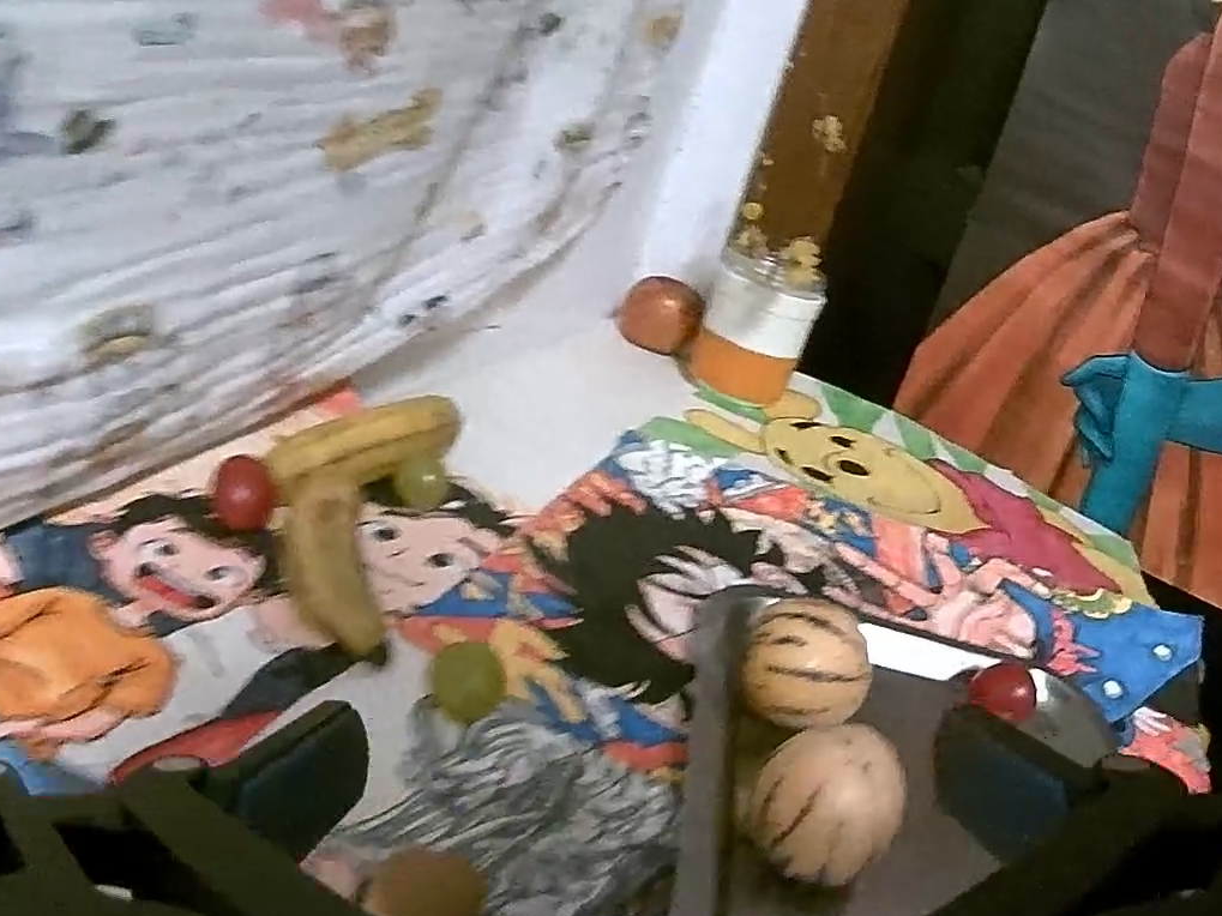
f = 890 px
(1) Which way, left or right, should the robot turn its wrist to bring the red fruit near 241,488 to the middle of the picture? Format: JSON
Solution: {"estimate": "left"}
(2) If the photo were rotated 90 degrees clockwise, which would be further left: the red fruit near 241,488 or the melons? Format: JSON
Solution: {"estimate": "the melons"}
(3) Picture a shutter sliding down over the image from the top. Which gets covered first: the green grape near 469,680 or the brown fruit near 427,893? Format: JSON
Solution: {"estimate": "the green grape"}
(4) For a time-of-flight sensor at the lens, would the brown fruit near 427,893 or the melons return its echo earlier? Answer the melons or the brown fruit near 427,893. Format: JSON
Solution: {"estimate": "the brown fruit"}
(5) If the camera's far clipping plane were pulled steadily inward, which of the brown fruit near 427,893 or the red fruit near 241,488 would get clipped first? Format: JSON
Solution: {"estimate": "the red fruit"}
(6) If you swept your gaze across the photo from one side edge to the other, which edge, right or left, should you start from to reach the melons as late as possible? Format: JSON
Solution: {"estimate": "left"}
